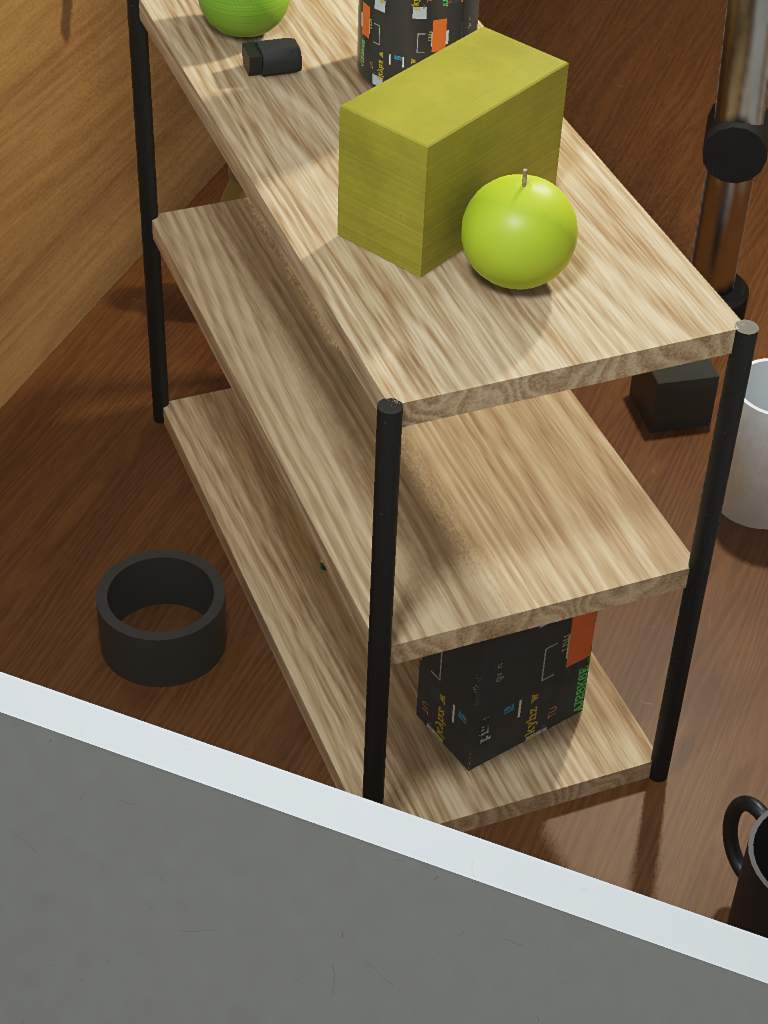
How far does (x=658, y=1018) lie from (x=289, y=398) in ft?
2.02

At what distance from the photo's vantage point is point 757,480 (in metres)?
1.46

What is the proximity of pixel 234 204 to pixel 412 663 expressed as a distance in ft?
1.26

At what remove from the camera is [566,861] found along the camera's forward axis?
1.24 metres

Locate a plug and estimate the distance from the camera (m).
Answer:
(272,57), 1.220 m

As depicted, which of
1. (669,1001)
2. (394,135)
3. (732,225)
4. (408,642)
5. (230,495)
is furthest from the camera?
(732,225)

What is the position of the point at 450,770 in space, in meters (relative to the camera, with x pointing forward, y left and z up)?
(1.276, -0.045, -0.175)

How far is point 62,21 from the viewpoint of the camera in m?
1.60

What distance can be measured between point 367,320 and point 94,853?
34.5 centimetres

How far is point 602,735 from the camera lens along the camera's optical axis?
1.30m

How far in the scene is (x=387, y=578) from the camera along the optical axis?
1.06m

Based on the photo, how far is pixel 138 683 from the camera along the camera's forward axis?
4.417 feet

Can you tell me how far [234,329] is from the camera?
133.1 centimetres

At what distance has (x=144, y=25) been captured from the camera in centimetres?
131.0

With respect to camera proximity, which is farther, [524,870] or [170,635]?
[170,635]

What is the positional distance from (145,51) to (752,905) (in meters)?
0.71

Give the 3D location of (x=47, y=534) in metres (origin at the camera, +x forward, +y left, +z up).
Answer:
(1.460, 0.260, -0.017)

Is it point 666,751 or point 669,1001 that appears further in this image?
point 666,751
